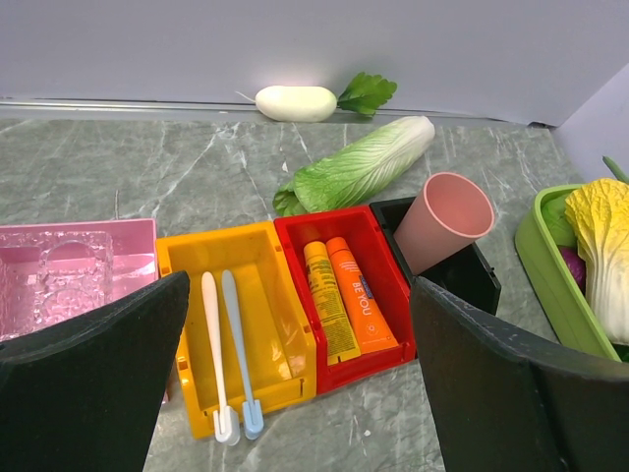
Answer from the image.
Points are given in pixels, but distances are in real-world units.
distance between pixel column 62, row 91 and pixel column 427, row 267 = 54.3 centimetres
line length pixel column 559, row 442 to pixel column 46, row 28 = 58.7 centimetres
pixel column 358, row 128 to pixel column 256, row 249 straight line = 32.1 centimetres
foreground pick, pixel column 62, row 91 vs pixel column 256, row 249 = pixel column 256, row 249
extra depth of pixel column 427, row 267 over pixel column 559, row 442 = 43.2 centimetres
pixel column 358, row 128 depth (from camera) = 64.3 centimetres
